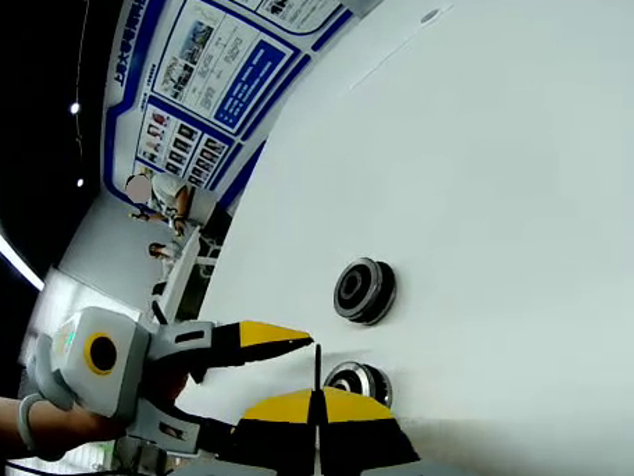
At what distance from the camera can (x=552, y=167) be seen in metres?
0.12

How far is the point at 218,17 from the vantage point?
176.0cm

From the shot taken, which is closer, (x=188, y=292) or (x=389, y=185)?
(x=389, y=185)

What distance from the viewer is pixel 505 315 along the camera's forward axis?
111 mm

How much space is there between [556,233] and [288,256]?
288 millimetres

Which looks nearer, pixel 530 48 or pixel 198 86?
pixel 530 48

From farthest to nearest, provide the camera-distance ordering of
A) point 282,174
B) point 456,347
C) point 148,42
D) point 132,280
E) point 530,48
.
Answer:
point 132,280
point 148,42
point 282,174
point 530,48
point 456,347

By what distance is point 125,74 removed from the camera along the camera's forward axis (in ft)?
7.30

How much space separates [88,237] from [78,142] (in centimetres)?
150.4

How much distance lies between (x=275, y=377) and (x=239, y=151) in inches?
120.81

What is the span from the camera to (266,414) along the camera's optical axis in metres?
0.08

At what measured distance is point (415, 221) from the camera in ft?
0.64

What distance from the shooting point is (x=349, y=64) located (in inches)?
23.47

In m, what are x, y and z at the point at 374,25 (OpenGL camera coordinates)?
(0.151, 0.563, -0.623)

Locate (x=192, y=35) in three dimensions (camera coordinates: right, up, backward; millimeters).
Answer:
(-1041, 1721, -1898)

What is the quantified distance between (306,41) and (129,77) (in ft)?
6.12

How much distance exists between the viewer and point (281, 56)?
2061mm

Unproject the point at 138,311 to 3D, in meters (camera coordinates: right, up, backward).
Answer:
(-2.644, -1.052, -3.694)

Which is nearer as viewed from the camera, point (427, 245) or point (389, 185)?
point (427, 245)

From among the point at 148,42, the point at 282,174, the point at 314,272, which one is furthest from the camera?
the point at 148,42

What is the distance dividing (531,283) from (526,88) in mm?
143

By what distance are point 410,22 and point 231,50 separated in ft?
7.16

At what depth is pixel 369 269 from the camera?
18.4cm
